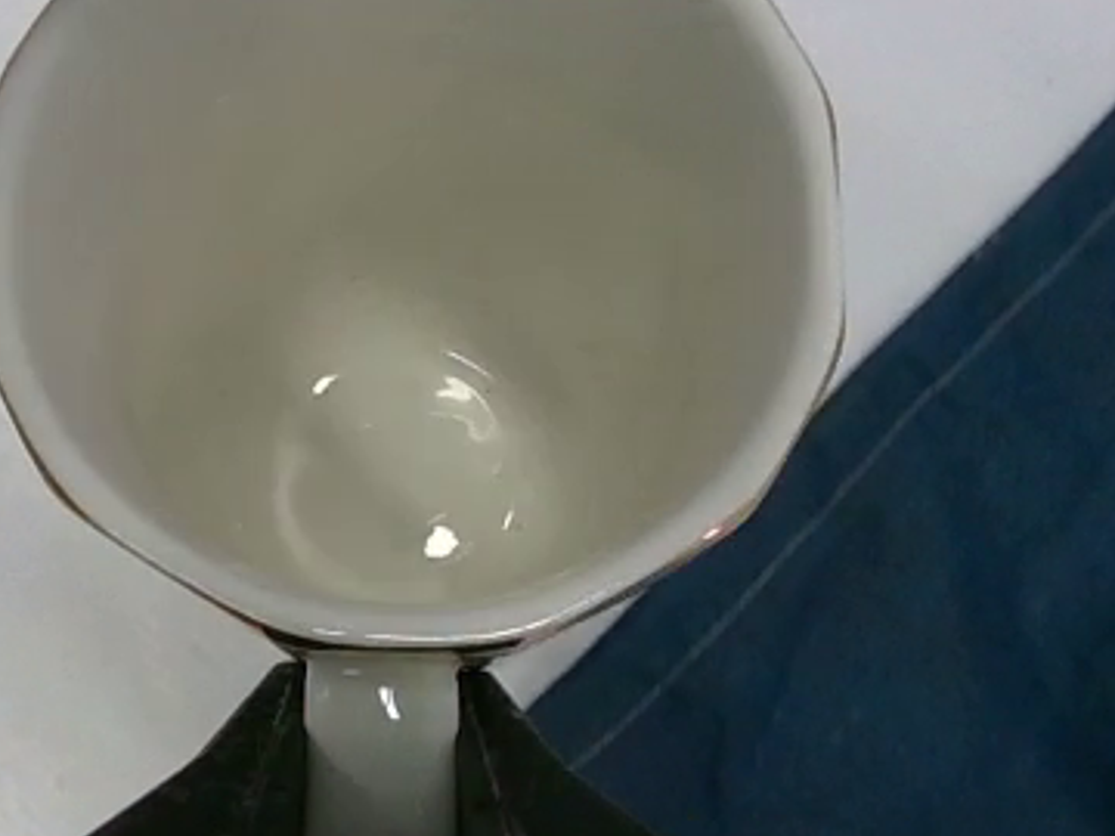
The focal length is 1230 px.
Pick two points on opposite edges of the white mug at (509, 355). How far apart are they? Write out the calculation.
Physical span ~ 7.6 cm
Endpoints: (132, 549), (834, 188)
Span in pixels = sqrt((834 - 132)**2 + (549 - 188)**2) = 789 px
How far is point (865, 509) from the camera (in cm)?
35.0
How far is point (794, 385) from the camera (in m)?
0.115
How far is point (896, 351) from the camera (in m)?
0.359
